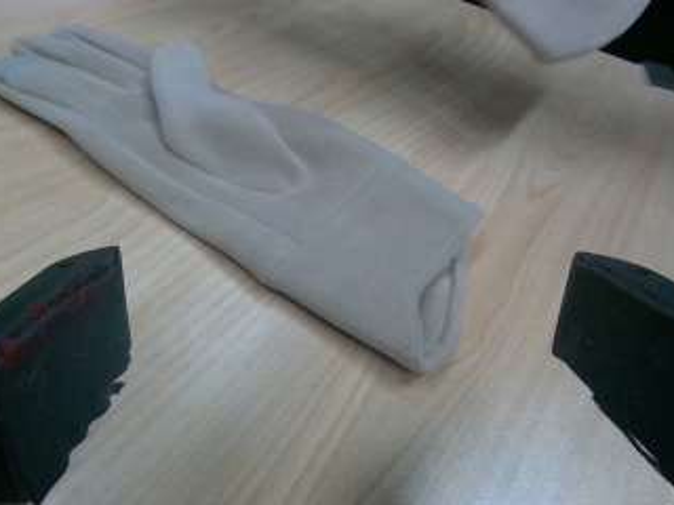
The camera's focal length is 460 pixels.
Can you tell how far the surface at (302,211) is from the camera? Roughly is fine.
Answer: 187 millimetres
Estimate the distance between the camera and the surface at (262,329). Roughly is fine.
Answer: 146 millimetres
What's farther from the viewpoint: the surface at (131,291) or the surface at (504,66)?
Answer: The surface at (504,66)
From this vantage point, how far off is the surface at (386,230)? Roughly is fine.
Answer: 187 millimetres
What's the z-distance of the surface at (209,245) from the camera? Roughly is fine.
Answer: 166 millimetres
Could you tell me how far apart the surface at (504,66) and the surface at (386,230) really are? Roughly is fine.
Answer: 210 millimetres
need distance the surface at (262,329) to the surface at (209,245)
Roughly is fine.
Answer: 41 millimetres
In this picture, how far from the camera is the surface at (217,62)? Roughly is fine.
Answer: 264 millimetres
